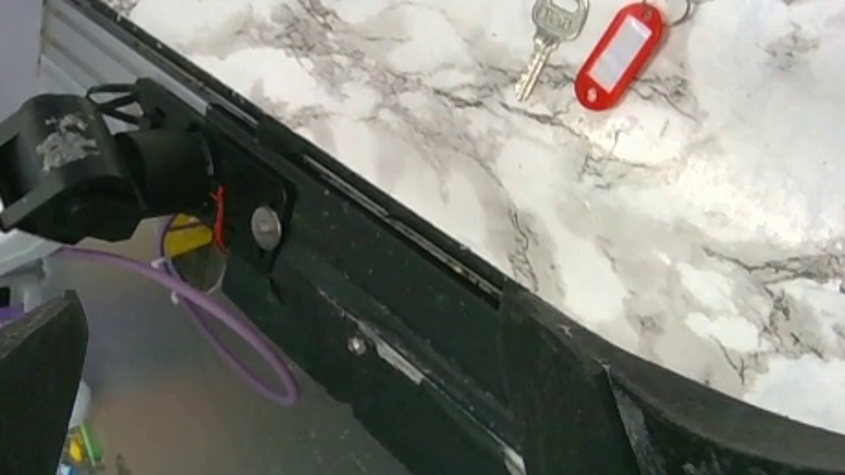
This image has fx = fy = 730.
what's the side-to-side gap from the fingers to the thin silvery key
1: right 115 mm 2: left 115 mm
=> 1: right 115 mm
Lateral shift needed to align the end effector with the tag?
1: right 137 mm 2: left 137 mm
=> 1: right 137 mm
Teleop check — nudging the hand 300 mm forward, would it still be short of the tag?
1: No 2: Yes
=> 1: No
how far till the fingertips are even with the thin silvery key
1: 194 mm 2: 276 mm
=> 1: 194 mm
